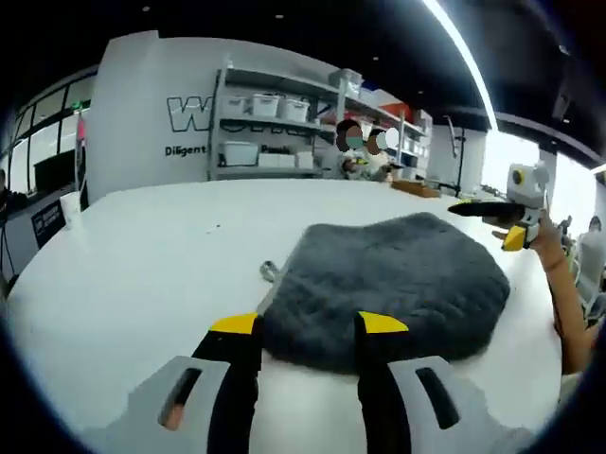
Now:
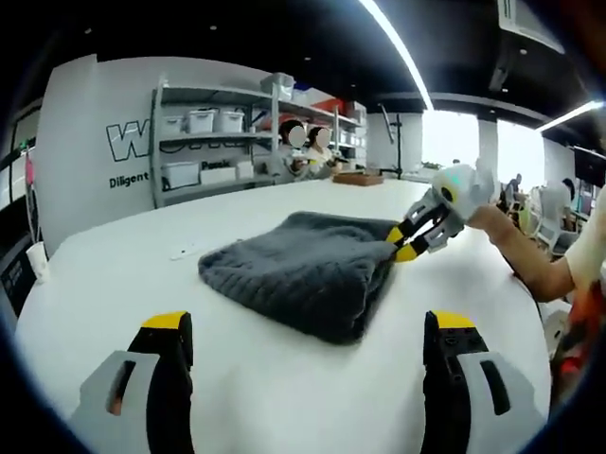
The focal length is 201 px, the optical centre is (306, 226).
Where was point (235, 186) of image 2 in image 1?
[292, 174]
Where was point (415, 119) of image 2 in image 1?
[478, 138]
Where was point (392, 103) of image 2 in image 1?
[458, 117]
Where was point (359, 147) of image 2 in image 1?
[421, 156]
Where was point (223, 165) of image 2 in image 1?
[283, 151]
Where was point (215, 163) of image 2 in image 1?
[275, 148]
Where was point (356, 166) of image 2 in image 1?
[416, 176]
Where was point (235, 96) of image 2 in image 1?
[301, 86]
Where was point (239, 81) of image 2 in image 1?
[306, 72]
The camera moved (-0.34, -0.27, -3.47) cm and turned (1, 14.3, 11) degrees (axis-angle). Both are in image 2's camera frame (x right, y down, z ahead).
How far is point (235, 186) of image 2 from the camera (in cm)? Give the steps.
Match in image 1: (292, 174)
Lens distortion: small
Without the rotation = (292, 174) rotated by (-1, -14.3, -11) degrees = (230, 184)
Shift in x = 230 - 235 = -5 px, too small to triangulate
Depth ~ 277.1 cm
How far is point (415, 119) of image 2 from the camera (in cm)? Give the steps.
Match in image 1: (478, 138)
Lens distortion: too large to triangulate
Depth ~ 455.7 cm
